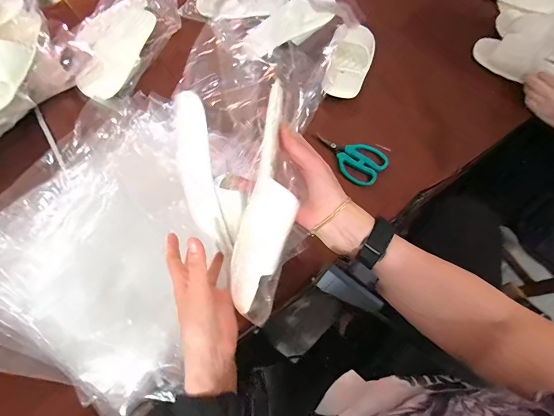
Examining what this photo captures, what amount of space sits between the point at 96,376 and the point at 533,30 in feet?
3.504

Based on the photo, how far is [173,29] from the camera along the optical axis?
0.727m

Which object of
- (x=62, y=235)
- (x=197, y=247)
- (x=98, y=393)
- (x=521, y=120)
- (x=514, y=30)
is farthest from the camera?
(x=514, y=30)

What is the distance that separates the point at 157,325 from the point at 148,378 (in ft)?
0.225

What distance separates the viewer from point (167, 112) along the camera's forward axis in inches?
22.42

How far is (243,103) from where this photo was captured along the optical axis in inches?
14.14

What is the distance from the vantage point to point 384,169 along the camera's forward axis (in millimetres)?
591

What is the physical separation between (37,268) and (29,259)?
1.7 cm

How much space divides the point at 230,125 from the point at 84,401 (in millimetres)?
419

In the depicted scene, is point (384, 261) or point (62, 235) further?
point (62, 235)

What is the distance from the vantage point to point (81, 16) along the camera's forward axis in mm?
813

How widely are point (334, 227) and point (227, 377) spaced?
0.617 ft

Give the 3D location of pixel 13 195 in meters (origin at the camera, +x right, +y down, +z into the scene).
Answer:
(-0.411, -0.019, 0.504)

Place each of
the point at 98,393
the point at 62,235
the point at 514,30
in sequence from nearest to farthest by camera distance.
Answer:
the point at 98,393 → the point at 62,235 → the point at 514,30

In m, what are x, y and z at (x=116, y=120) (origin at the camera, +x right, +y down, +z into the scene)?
(-0.293, -0.161, 0.590)

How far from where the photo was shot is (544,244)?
2.611 feet

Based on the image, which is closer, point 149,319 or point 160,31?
point 149,319

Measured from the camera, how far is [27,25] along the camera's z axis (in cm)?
66.7

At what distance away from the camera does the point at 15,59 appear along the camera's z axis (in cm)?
60.5

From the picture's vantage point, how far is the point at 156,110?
0.570m

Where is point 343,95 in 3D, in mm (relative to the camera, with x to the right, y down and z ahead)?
(134, -227, 642)

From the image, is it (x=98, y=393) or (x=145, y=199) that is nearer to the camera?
(x=98, y=393)

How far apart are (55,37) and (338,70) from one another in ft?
2.147
